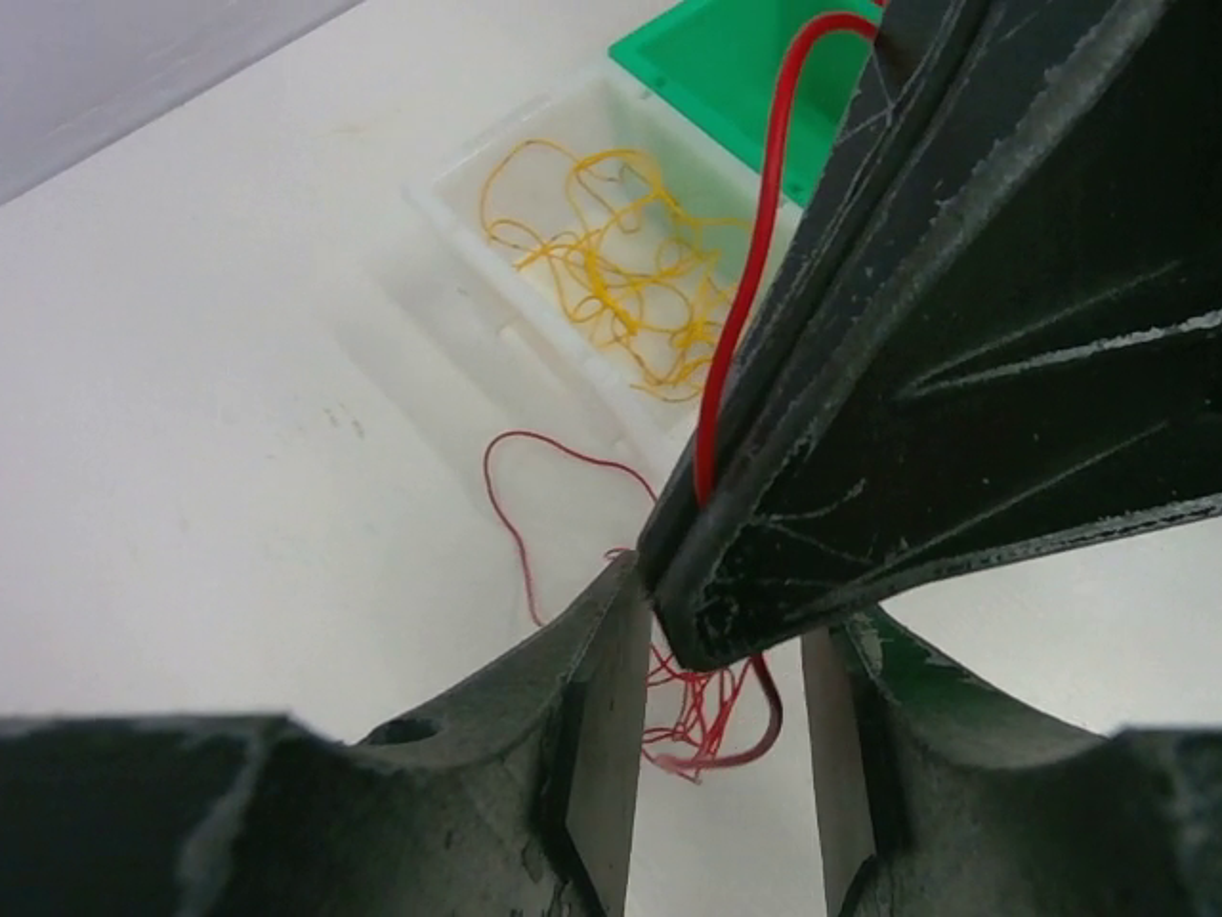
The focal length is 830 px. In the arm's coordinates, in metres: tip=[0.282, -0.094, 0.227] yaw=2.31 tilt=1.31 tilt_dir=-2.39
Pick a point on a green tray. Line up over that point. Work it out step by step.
Green tray: at (701, 52)
Where the gripper would land: (724, 564)
Error right in the image: about -0.020 m
Error up in the image: about 0.325 m
Image right, in the arm's axes = (cos(yaw), sin(yaw)) = (cos(2.31), sin(2.31)) = (-0.674, 0.739)
Image up, in the arm's axes = (-sin(yaw), cos(yaw)) = (-0.739, -0.674)
Move = error right * image right + error up * image up = -0.020 * (-0.674, 0.739) + 0.325 * (-0.739, -0.674) = (-0.227, -0.234) m
Target = tip + move = (0.282, -0.094) + (-0.227, -0.234) = (0.055, -0.328) m
Distance to move = sqrt((-0.227)^2 + (-0.234)^2) = 0.326 m
Lined up before moving (within 0.02 m)? 0.326 >= 0.02, so no
